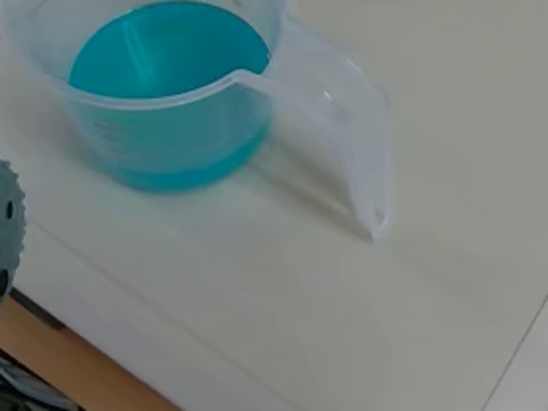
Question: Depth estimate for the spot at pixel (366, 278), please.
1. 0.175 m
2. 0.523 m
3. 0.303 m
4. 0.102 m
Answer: 3

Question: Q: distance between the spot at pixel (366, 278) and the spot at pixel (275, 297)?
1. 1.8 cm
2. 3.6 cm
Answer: 2

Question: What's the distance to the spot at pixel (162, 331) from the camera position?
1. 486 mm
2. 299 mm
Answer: 2

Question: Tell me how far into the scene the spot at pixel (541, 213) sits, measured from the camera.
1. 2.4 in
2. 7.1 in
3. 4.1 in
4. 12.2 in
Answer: 4

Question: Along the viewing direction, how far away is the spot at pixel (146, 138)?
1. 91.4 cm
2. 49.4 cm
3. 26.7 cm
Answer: 3

